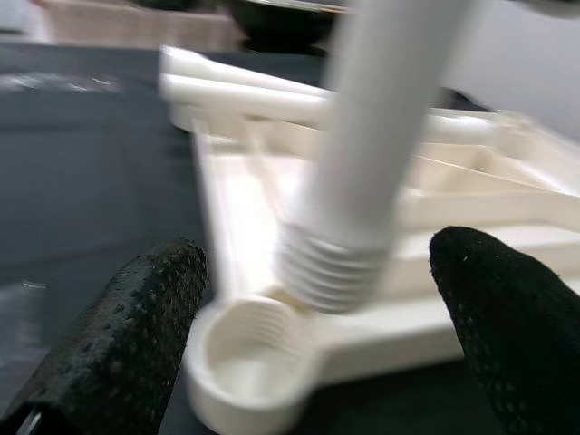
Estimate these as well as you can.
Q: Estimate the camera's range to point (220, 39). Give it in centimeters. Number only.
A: 108.4
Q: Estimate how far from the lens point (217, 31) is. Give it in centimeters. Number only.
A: 106.5
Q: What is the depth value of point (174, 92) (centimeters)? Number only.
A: 33.1
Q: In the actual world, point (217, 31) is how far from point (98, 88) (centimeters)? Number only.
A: 70.9
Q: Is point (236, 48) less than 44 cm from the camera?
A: No.
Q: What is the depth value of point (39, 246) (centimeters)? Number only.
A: 23.9
